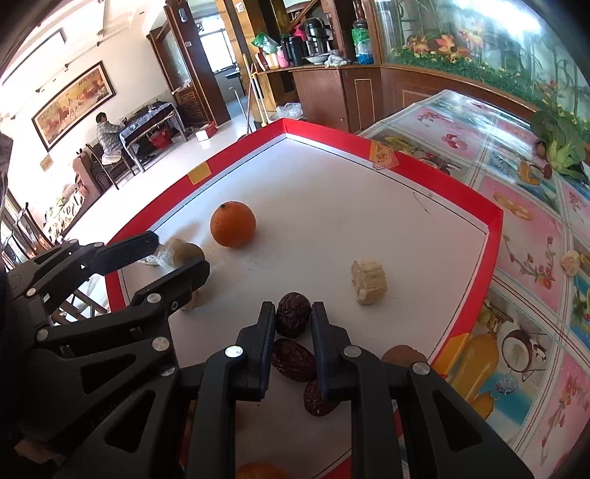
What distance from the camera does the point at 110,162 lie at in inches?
91.51

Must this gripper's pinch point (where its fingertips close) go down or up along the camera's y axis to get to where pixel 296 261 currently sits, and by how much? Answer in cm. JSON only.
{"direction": "up", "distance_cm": 2.8}

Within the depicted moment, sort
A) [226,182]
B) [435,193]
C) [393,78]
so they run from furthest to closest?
[393,78], [226,182], [435,193]

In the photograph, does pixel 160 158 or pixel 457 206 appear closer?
pixel 457 206

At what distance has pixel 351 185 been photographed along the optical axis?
193 millimetres

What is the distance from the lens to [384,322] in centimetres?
12.0

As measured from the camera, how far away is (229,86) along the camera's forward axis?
3375 millimetres

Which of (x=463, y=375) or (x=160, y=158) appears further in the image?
(x=160, y=158)

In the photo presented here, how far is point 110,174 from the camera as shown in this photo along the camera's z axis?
253.2cm

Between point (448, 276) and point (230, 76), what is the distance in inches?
182.65

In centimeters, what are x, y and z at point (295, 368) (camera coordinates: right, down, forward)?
(0.2, 5.9, 10.3)

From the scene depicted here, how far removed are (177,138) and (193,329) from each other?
3991 millimetres

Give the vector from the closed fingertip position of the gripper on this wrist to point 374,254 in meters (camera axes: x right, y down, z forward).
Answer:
(0.055, -0.033, 0.019)

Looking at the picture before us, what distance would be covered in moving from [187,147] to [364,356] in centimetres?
339.4

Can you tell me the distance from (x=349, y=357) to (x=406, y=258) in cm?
9.6

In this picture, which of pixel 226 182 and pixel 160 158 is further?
pixel 160 158

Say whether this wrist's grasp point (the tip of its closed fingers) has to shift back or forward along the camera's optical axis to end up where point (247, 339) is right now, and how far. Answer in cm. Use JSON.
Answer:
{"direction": "back", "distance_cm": 4.2}

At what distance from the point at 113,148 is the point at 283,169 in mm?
3549

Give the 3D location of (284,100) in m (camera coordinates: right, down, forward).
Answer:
(-0.074, -1.310, 1.698)

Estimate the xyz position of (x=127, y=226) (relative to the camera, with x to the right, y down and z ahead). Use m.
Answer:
(-0.169, -0.023, 0.187)

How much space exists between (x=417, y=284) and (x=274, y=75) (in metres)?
2.035

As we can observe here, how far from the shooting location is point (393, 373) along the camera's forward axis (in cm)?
6.7

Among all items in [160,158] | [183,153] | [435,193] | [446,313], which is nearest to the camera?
[446,313]

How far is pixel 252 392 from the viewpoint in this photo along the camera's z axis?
63 mm

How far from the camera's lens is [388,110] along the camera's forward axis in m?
1.132

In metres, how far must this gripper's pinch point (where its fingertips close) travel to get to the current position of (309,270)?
0.032

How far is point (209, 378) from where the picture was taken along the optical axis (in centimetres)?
6.1
